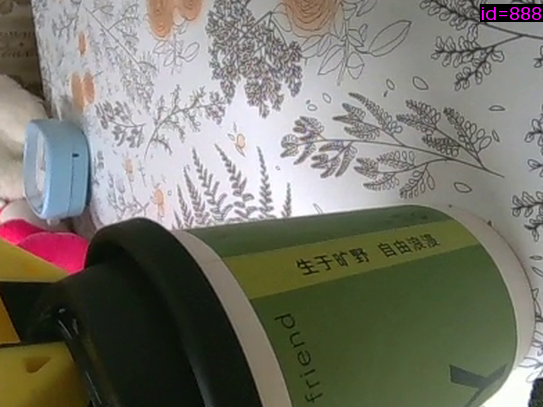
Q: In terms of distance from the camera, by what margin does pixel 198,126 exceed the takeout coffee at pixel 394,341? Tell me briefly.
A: by 20.0cm
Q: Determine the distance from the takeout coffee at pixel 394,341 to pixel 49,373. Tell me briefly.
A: Around 7.3cm, point to point.
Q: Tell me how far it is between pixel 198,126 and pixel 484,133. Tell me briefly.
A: They're about 18.8cm apart.
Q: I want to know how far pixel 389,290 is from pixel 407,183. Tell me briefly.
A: Just about 7.6cm.
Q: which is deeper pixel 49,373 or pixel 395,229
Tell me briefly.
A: Pixel 395,229, by depth.
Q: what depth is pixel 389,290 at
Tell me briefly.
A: It's roughly 12.4cm from the lens.
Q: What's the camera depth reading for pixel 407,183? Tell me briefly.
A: Looks like 19.2cm.
